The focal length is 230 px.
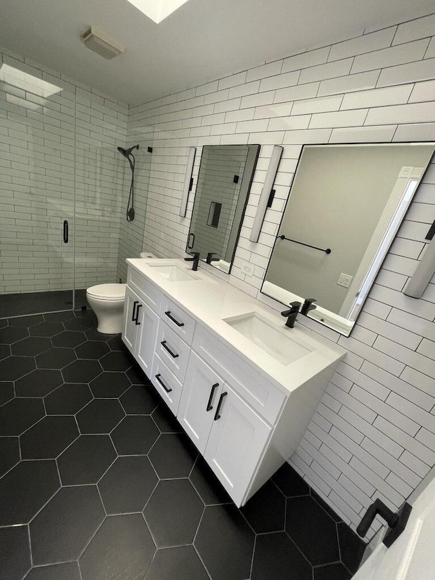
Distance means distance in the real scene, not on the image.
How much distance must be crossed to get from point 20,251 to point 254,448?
3086mm

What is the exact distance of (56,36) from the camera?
1699 mm

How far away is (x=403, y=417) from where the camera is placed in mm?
1043

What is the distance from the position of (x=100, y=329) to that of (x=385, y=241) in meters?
2.48

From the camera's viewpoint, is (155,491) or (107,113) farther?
(107,113)

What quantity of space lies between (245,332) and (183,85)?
2217 millimetres

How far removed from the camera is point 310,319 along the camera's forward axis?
1.34 metres

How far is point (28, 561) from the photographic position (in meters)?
0.93

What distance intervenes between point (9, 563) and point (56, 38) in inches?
122

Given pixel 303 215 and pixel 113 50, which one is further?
pixel 113 50

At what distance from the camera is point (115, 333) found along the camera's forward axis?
2428 millimetres

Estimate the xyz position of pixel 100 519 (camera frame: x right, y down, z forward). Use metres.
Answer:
(-0.55, 1.08, 1.09)

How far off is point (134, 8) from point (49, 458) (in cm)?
252

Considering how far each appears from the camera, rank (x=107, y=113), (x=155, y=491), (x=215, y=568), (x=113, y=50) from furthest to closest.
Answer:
1. (x=107, y=113)
2. (x=113, y=50)
3. (x=155, y=491)
4. (x=215, y=568)

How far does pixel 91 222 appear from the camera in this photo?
2.92 meters

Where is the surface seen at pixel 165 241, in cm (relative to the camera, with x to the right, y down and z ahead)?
(-56, -53, 248)

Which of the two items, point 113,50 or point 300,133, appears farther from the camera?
point 113,50

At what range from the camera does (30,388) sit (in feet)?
5.37

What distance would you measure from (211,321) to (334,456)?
3.39 ft

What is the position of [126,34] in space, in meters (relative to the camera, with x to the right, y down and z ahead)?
(-0.59, -1.67, 1.50)

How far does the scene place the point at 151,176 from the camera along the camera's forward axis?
8.68ft

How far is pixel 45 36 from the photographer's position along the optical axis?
67.9 inches

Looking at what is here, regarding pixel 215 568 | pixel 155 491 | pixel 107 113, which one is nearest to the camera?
pixel 215 568
